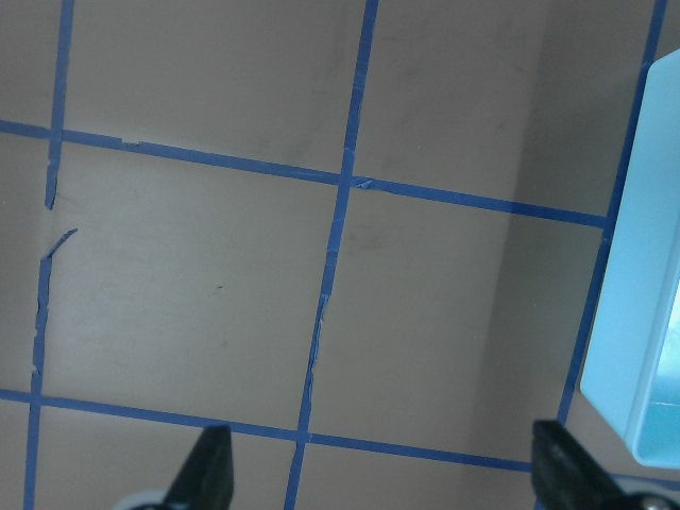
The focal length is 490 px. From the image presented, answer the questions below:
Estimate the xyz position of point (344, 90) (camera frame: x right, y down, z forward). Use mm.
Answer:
(-1, -135, 412)

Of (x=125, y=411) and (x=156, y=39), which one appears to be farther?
(x=125, y=411)

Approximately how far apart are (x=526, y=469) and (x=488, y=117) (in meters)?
0.332

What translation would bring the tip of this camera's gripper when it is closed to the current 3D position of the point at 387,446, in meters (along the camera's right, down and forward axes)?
(0.028, 0.125, 0.305)

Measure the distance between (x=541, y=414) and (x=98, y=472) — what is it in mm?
422

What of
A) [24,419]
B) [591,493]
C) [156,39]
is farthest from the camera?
[24,419]

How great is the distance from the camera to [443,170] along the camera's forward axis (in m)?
0.424

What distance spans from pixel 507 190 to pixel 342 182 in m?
0.144

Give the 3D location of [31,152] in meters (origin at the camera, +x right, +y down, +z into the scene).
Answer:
(-0.267, -0.084, 0.414)

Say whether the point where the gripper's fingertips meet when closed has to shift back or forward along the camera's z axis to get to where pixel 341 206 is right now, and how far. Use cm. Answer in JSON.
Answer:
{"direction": "forward", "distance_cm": 26.8}

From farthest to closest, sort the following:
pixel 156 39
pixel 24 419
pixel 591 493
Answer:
pixel 24 419 → pixel 156 39 → pixel 591 493

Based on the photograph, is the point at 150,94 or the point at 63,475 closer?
the point at 150,94

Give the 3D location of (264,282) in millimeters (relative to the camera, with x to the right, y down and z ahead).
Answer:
(-73, 27, 437)

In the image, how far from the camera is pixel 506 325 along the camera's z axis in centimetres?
44.8

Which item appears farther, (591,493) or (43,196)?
(43,196)

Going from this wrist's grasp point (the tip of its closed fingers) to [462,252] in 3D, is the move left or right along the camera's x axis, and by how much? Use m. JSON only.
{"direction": "right", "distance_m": 0.092}

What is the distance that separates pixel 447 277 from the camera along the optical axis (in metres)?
0.440

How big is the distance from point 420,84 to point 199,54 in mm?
185

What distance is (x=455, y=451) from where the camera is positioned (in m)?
0.467

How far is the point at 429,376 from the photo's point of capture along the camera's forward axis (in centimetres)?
45.4

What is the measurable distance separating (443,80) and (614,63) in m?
0.146

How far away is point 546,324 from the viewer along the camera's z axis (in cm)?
44.8

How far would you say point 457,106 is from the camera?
416 mm

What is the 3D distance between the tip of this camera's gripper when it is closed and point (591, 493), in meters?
0.067

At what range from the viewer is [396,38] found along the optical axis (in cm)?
40.6

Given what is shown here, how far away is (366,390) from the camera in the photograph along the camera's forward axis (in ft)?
1.493

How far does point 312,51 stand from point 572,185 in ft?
0.821
